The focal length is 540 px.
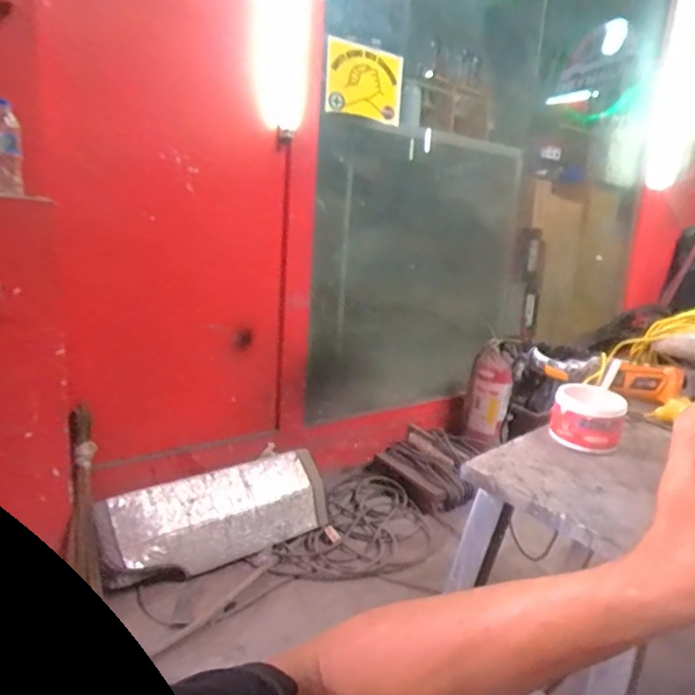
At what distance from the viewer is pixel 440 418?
2034 millimetres

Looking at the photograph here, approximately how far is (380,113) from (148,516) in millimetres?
1341

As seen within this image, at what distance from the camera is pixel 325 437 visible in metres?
1.777

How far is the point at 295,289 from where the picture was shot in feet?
5.361

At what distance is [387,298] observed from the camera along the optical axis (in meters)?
1.884

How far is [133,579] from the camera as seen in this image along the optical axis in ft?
4.393

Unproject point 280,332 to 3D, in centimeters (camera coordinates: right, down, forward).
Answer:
(-20.5, -4.4, 164.2)

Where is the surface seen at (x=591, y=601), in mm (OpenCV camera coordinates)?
(128, 134, 285)

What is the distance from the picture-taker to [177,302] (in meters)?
1.452

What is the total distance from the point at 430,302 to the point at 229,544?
3.557 feet

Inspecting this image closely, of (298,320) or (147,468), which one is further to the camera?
(298,320)

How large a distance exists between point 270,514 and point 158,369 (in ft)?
1.632

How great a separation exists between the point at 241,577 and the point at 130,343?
666 mm

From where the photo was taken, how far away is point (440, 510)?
1680 millimetres

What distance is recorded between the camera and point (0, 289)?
1.099m

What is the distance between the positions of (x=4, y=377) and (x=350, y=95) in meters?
1.186

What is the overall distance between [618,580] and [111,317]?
1277 millimetres

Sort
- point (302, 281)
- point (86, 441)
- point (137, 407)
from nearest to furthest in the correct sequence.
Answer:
1. point (86, 441)
2. point (137, 407)
3. point (302, 281)

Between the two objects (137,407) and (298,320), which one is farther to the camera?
(298,320)

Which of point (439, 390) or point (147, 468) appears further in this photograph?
point (439, 390)

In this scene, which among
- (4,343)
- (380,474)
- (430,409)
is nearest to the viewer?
(4,343)

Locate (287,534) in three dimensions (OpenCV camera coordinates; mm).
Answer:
(-165, 513, 1482)

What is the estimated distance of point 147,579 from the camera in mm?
1345
